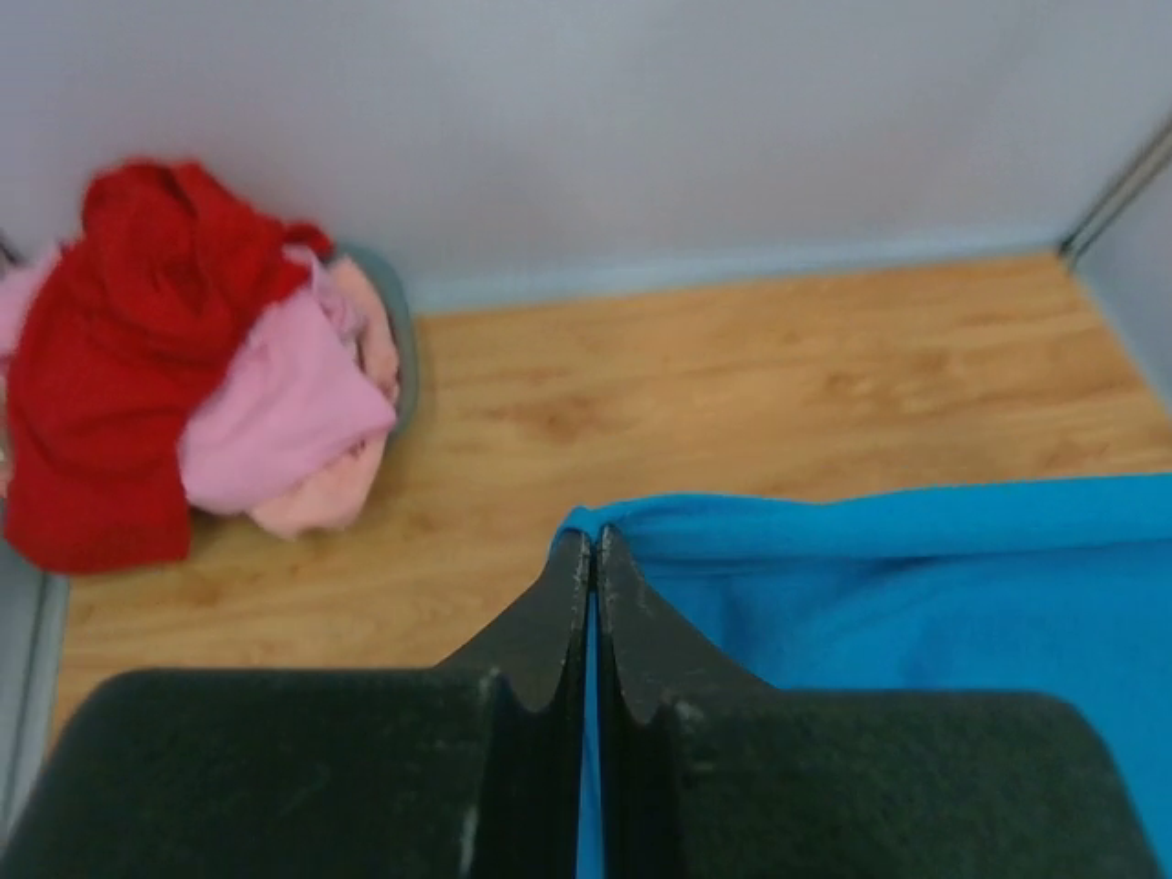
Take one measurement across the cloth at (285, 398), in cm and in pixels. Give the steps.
Physical size: about 11.2 cm
Opposite edges: (231, 366), (361, 444)
Apparent size = sqrt((361 - 231)^2 + (444 - 366)^2) = 152 px
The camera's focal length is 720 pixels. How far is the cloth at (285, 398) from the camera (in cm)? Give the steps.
Distance from the camera = focal length * physical size / apparent size = 720 * 11.2 / 152 = 53.1 cm
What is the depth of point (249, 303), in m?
0.54
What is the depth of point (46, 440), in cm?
49.5
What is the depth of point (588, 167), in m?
0.68
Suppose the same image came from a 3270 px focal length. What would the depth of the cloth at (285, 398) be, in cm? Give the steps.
Distance from the camera = focal length * physical size / apparent size = 3270 * 11.2 / 152 = 240.9 cm
